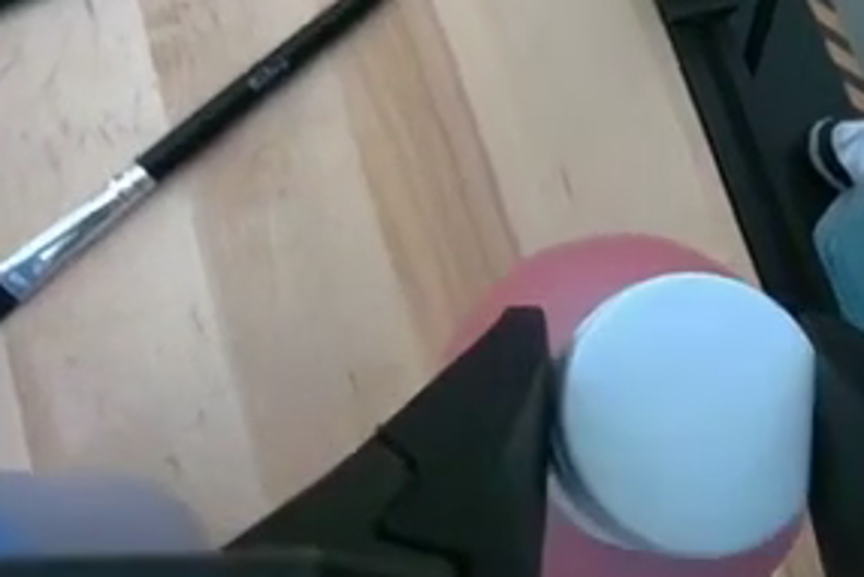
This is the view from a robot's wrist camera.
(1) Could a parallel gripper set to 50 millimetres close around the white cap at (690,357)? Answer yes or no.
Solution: Yes
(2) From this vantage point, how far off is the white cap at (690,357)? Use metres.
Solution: The camera is 0.09 metres from the white cap at (690,357).
